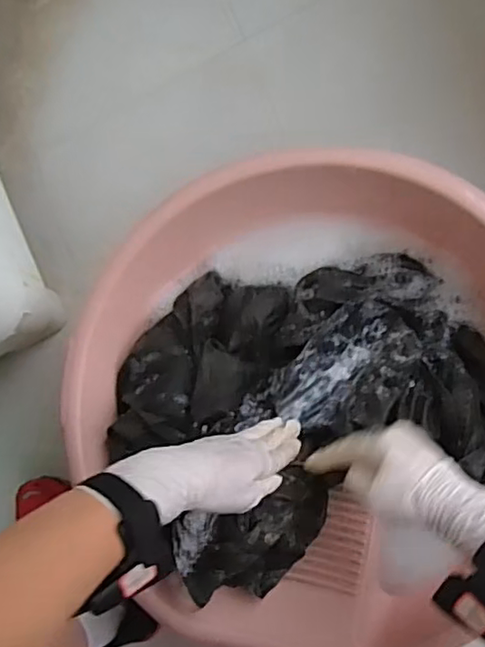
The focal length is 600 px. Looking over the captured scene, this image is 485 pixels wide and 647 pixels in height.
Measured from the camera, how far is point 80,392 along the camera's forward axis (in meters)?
0.59

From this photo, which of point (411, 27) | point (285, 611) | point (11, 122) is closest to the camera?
point (285, 611)

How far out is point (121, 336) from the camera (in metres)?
0.61

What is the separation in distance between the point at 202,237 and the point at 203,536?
0.29m

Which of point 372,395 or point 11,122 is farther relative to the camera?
point 11,122

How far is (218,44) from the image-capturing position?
790 millimetres

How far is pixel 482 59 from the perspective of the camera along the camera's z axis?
68.9 centimetres

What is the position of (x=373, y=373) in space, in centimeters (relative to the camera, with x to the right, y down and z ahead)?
(12.4, 5.0, 56.2)

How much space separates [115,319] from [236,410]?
0.15 meters

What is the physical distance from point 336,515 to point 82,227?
18.47 inches

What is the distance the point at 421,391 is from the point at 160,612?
31.8 centimetres

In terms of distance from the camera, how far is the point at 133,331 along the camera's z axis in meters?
0.62

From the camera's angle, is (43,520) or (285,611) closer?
(43,520)

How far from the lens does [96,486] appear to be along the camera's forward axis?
0.40m

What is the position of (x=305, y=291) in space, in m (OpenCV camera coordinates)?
(0.063, -0.025, 0.598)

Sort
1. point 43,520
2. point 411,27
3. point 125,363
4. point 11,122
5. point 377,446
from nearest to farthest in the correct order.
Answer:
point 43,520 < point 377,446 < point 125,363 < point 411,27 < point 11,122

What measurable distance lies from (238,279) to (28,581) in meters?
0.36

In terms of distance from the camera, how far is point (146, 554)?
1.302 feet

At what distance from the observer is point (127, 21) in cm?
81.9

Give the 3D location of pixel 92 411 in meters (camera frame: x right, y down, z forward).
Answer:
(-0.143, 0.090, 0.593)

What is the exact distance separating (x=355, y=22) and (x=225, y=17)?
15.3 centimetres

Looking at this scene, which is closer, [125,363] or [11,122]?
[125,363]

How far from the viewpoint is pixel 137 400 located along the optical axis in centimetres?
59.3
